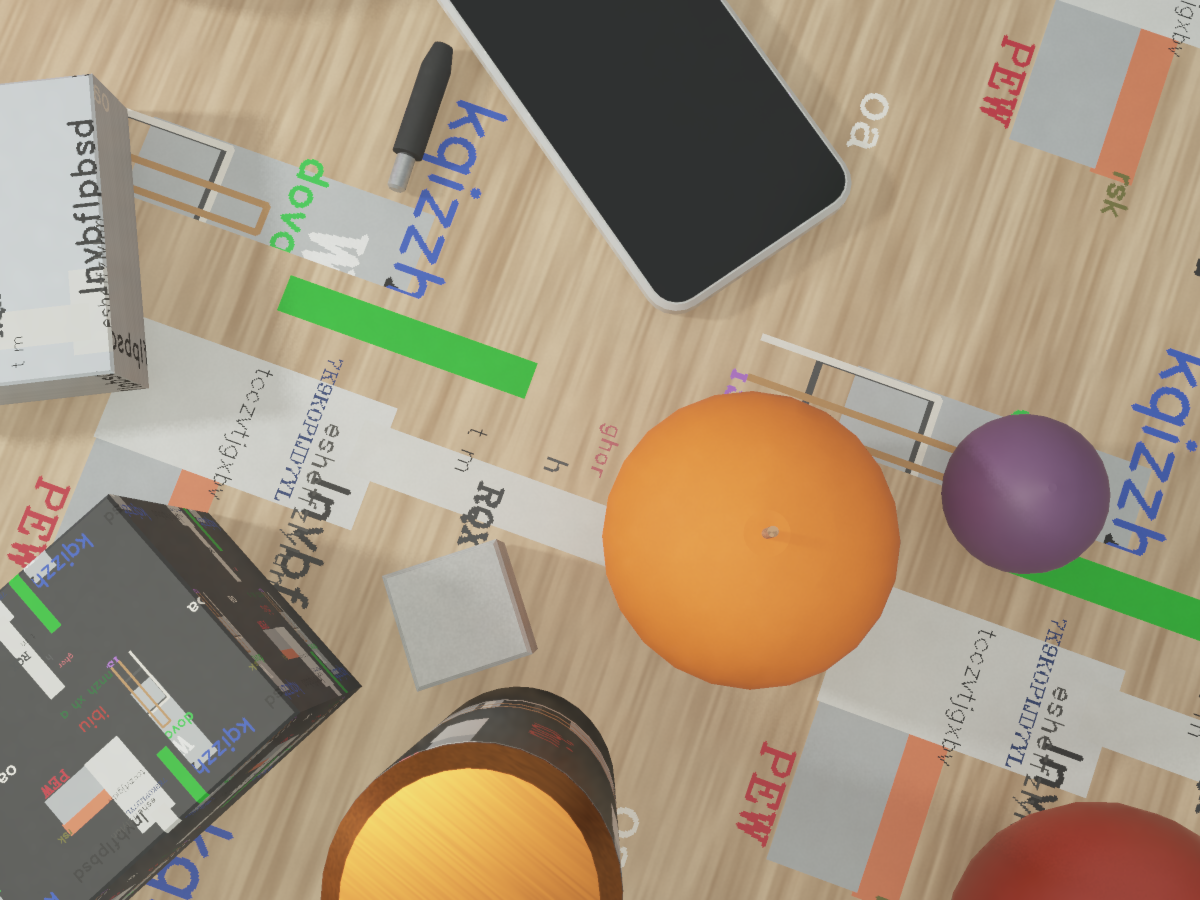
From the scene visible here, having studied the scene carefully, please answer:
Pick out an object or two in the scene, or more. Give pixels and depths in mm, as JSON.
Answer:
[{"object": "plug", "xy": [420, 113], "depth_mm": 362}, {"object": "ball", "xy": [1025, 494], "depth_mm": 317}]

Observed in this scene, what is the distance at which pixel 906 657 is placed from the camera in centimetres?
35.4

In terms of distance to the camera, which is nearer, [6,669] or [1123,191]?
[6,669]

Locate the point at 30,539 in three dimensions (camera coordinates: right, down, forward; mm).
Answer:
(-161, 25, 357)

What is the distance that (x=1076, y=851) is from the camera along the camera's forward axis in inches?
11.61

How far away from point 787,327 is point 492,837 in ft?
0.632

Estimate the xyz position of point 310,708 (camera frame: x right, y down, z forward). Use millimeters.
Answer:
(-67, 59, 290)

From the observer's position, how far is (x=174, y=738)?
27.8cm

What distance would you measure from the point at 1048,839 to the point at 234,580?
210 mm

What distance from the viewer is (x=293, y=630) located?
1.096 feet

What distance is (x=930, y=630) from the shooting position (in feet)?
1.164

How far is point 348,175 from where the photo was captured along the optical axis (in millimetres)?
369

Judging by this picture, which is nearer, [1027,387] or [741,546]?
[741,546]

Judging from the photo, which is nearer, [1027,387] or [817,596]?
[817,596]

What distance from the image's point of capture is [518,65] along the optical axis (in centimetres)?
36.4

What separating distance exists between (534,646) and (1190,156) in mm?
238

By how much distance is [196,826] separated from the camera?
31.8 centimetres

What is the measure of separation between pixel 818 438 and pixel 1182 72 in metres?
0.178
